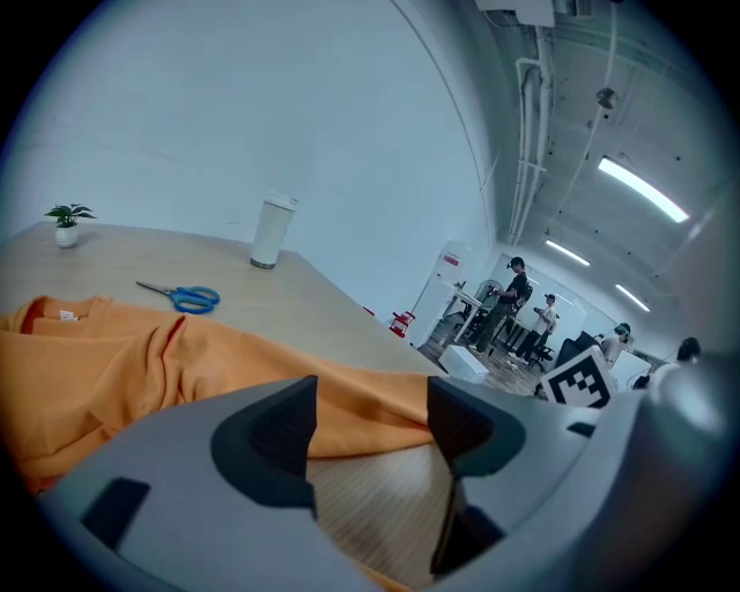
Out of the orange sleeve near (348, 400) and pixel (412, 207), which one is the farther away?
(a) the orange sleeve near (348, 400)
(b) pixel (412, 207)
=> (b)
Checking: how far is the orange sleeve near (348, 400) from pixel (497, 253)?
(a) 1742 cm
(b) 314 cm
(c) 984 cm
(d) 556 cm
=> (d)
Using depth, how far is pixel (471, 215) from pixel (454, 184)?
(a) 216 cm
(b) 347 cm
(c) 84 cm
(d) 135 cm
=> (c)
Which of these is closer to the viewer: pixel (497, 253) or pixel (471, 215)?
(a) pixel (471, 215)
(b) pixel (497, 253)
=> (a)
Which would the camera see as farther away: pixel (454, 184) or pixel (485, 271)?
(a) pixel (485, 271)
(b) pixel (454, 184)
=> (a)
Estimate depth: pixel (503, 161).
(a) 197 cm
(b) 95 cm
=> (a)
